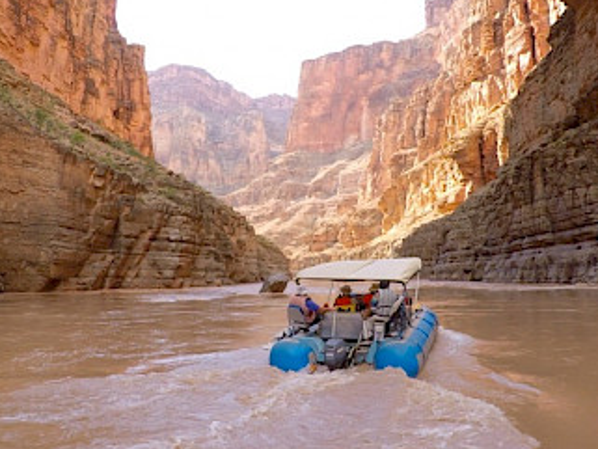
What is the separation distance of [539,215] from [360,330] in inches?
917

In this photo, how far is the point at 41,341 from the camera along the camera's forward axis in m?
8.05

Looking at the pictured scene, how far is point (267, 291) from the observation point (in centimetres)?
2473

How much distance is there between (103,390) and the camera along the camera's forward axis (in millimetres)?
5017

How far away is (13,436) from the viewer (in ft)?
11.7

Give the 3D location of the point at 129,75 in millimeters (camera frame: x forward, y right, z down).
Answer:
(57354, -18880, -16659)

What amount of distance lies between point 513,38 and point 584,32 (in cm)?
3237

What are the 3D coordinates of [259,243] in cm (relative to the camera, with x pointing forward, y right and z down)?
(4622, -349, 173)

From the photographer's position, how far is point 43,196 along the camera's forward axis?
21353 mm

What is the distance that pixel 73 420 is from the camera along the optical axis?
4.02 metres

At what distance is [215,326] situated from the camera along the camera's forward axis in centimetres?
1075

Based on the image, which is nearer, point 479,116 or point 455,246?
point 455,246

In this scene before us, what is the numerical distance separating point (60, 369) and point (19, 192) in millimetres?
17336

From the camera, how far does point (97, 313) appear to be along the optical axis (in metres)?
12.9

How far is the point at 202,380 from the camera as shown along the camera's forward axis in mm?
5429

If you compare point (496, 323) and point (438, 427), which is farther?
point (496, 323)

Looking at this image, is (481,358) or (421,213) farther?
(421,213)

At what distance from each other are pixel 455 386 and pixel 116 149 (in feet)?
90.6

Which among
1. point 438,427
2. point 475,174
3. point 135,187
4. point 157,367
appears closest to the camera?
point 438,427

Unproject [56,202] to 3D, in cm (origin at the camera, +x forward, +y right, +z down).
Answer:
(2168, -1018, -93)

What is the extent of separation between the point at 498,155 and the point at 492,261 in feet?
77.9

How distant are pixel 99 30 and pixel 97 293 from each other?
40.5 metres

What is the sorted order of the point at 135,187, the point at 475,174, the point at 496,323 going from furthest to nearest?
the point at 475,174 > the point at 135,187 > the point at 496,323
